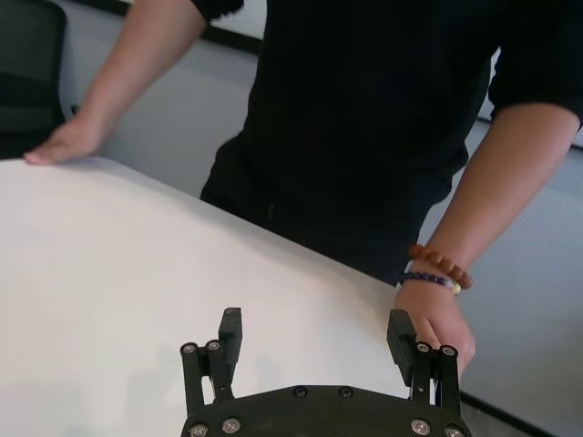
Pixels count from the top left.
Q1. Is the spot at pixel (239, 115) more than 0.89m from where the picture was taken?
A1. yes

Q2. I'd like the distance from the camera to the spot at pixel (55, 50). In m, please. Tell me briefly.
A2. 1.61m, roughly.

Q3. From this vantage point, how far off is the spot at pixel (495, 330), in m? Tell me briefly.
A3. 1.26m, roughly.

